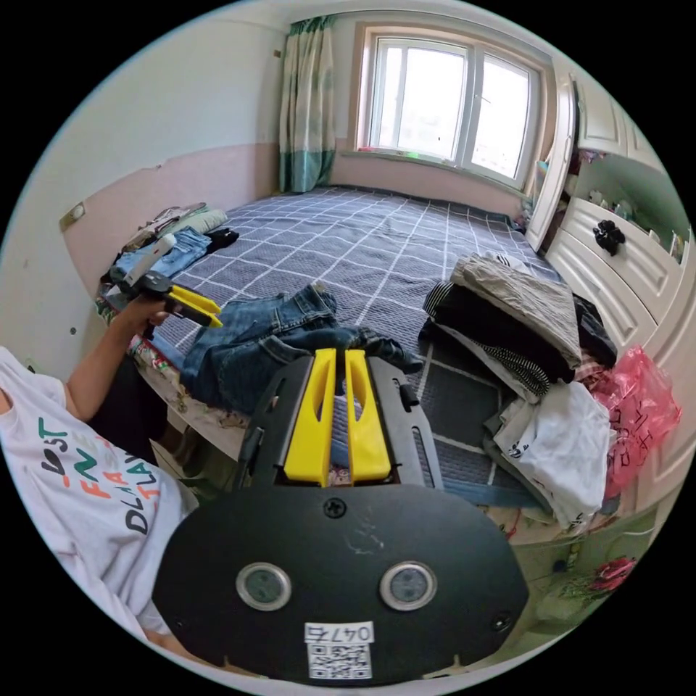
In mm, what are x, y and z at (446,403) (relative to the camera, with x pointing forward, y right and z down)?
(353, 182, 95)

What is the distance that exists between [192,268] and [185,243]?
0.194 m

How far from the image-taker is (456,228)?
3.464 feet

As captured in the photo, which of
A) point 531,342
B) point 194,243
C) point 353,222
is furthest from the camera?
point 353,222

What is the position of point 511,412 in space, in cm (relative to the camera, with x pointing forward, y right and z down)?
(29.6, 29.8, 10.9)

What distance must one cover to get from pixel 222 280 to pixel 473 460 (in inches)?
31.63

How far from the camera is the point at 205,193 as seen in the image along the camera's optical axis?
997 mm

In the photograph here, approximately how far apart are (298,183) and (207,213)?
962 millimetres

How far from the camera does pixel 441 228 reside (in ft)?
3.300

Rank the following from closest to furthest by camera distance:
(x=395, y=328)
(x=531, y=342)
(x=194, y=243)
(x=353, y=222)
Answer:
(x=531, y=342) < (x=395, y=328) < (x=194, y=243) < (x=353, y=222)

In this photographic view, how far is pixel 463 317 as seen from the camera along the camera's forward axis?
0.332 metres

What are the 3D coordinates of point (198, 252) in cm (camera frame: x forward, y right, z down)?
(67.6, -65.8, -43.4)

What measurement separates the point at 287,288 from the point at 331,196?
1.389 m

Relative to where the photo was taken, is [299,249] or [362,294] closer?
[362,294]

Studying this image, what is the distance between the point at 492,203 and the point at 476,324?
5.930 ft

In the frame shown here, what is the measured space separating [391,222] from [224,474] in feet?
4.676

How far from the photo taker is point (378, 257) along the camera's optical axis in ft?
2.293

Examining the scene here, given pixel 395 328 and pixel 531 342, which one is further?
pixel 395 328

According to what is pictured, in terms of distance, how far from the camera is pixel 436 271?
2.138ft

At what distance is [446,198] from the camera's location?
53.02 inches

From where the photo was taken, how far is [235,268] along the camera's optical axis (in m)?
0.615

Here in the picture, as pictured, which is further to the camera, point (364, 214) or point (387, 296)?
point (364, 214)

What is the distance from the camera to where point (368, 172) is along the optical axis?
4.602 feet
